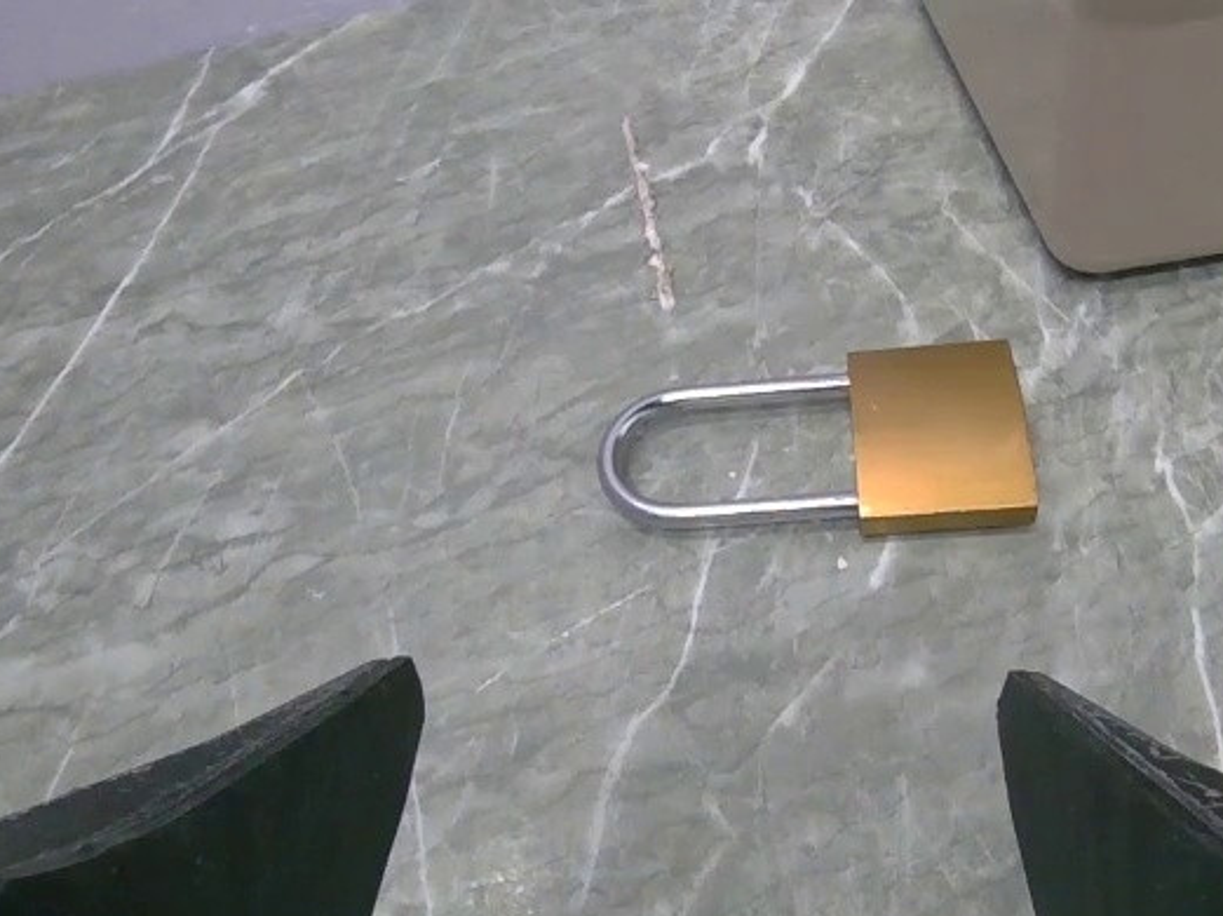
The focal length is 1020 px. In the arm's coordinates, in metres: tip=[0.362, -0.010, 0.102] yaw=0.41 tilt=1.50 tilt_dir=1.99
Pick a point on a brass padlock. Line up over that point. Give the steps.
Brass padlock: at (935, 393)
Where the gripper would land: (767, 881)
Offset right in the picture ≈ 0.047 m
Offset up in the picture ≈ 0.123 m
Picture right, in the arm's axes = (cos(yaw), sin(yaw)) = (cos(0.41), sin(0.41)) = (0.917, 0.399)
Picture up, in the arm's axes = (-sin(yaw), cos(yaw)) = (-0.399, 0.917)
Move = offset right × picture right + offset up × picture up = 0.047 × (0.917, 0.399) + 0.123 × (-0.399, 0.917) = (-0.006, 0.132) m
Goal = tip + move = (0.362, -0.010) + (-0.006, 0.132) = (0.356, 0.122) m
Distance to move = √((-0.006)² + 0.132²) = 0.132 m
Lined up before the move (within 0.02 m)? 0.132 ≥ 0.02, so no
